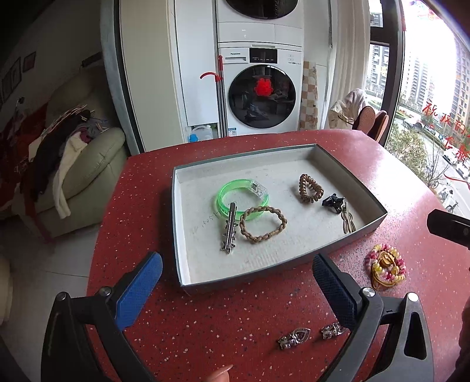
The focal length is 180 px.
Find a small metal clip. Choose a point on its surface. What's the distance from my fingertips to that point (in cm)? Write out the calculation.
Where the fingertips would meet: at (236, 248), depth ≈ 13.1 cm
Small metal clip: at (229, 236), depth ≈ 21.7 cm
Forward = object depth - fingertip depth = 21.7 - 13.1 = 8.6 cm
Right of the fingertips ≈ -0.9 cm
Down from the fingertips ≈ 0.9 cm
Total distance = sqrt(forward^2 + right^2 + down^2) = sqrt(8.6^2 + (-0.9)^2 + 0.9^2) = 8.7 cm
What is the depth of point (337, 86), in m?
0.96
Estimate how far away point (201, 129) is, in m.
1.26
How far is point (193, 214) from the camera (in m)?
0.26
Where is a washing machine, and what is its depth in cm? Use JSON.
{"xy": [261, 78], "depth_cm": 101.8}
